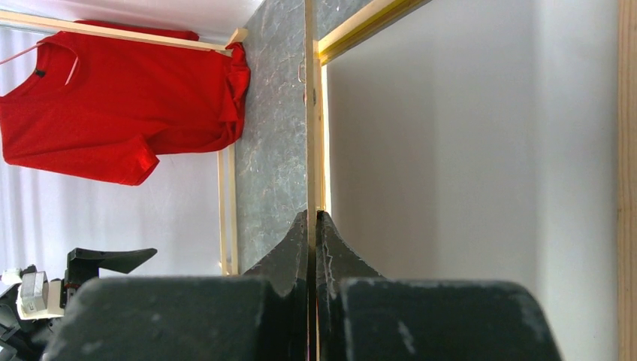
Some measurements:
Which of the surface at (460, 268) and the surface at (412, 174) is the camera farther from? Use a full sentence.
Comparing how far the surface at (460, 268) and the surface at (412, 174) are from the camera, the farther is the surface at (412, 174).

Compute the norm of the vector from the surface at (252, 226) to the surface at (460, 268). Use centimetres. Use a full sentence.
As the crow flies, the surface at (252, 226) to the surface at (460, 268) is 55.4 cm.

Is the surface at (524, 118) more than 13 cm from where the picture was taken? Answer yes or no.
Yes

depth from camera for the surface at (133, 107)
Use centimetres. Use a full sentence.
The range from the camera to the surface at (133, 107) is 68.4 cm.

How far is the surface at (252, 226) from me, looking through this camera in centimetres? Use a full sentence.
The scene depth at the surface at (252, 226) is 74.0 cm.

